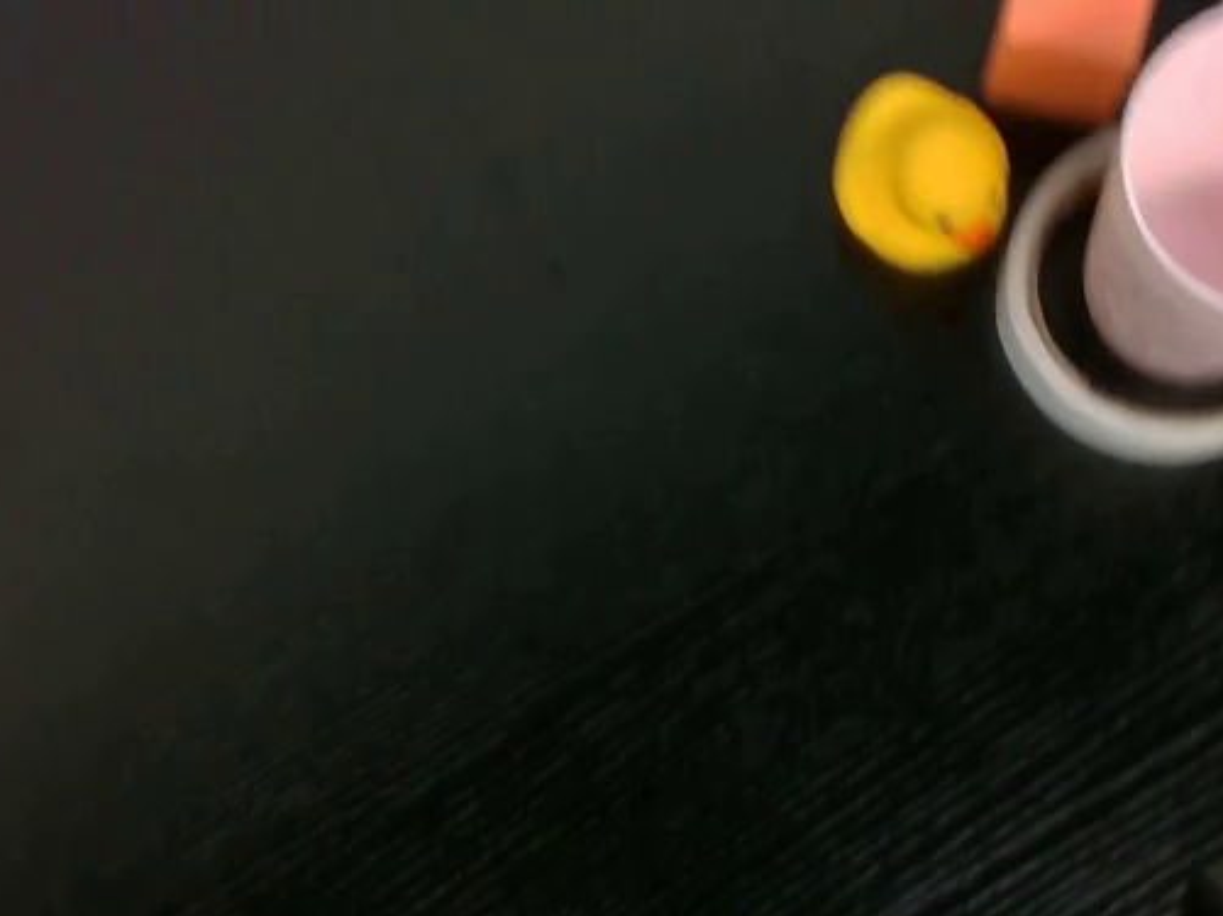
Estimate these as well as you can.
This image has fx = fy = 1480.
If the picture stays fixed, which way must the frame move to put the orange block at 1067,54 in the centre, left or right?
right
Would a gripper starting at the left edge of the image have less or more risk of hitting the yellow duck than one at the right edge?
less
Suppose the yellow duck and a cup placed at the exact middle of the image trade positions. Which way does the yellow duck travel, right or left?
left
